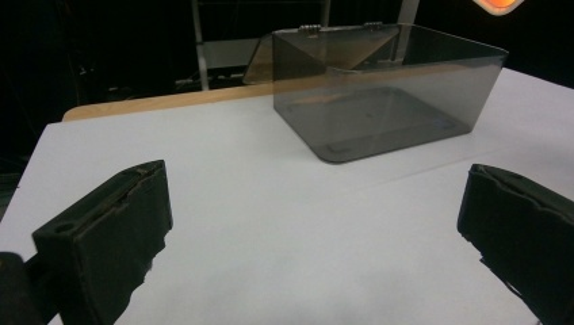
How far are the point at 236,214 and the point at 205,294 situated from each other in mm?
72

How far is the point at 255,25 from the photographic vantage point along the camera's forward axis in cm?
178.5

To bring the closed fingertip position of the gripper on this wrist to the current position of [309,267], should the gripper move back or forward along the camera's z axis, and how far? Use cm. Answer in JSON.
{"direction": "forward", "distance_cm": 9.3}

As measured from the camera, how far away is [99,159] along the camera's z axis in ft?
0.992

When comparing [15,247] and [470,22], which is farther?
[470,22]

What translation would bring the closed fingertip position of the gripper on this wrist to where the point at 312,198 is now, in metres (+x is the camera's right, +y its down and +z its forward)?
(0.013, 0.024, 0.151)

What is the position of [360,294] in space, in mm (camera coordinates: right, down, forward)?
(48, 86, 191)

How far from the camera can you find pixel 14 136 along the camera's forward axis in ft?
4.076

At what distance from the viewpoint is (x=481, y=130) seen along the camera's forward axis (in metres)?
0.382

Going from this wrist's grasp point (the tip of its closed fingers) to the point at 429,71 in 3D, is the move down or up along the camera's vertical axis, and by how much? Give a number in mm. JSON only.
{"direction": "up", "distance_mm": 97}

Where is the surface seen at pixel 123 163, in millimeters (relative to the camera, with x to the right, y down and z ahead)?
(-166, 0, 298)

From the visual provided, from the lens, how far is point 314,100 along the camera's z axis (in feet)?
0.954

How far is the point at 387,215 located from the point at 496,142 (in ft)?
0.698

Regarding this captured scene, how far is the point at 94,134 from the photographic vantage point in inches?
13.41

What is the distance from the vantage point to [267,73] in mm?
470

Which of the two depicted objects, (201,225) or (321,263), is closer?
(321,263)

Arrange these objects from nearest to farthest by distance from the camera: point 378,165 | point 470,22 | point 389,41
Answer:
point 378,165 < point 389,41 < point 470,22

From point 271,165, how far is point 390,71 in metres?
0.144

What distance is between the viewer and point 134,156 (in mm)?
309

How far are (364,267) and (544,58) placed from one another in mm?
1265

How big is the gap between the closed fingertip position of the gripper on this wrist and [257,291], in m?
0.112

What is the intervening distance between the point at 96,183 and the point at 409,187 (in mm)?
295

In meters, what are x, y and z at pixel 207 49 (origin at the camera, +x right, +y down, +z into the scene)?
(-0.451, -0.645, 1.664)

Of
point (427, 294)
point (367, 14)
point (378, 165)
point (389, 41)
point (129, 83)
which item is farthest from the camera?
point (367, 14)

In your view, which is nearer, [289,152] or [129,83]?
[289,152]

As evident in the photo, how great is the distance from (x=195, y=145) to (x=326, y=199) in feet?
0.528

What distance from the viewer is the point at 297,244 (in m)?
0.222
